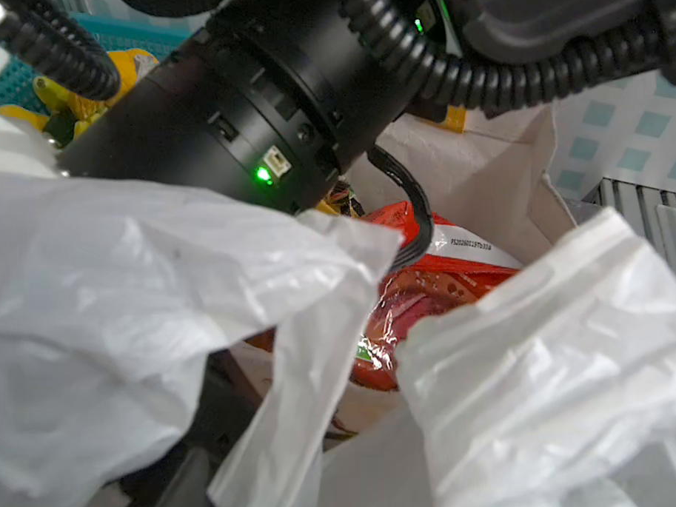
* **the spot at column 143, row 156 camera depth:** 0.114 m
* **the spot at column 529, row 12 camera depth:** 0.095 m
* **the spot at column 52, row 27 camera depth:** 0.117 m
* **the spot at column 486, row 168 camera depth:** 0.332 m
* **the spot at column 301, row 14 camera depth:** 0.118 m
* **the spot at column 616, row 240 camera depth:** 0.076 m
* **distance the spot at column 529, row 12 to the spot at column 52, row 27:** 0.109 m
